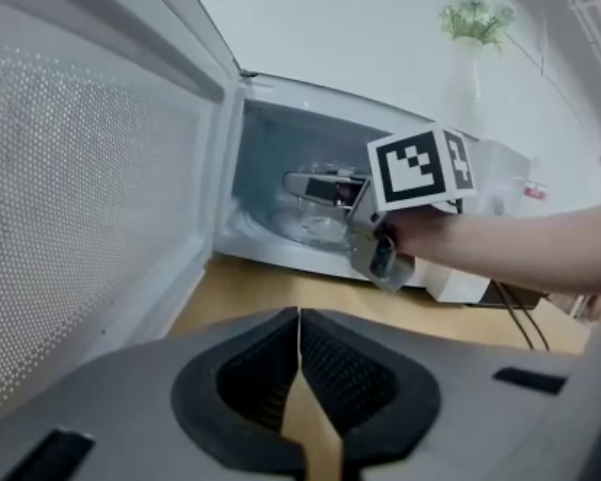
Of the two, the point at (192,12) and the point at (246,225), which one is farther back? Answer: the point at (246,225)
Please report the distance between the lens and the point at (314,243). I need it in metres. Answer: 0.32 meters
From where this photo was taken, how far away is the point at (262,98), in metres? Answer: 0.22 meters
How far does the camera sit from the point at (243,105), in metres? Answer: 0.22 meters
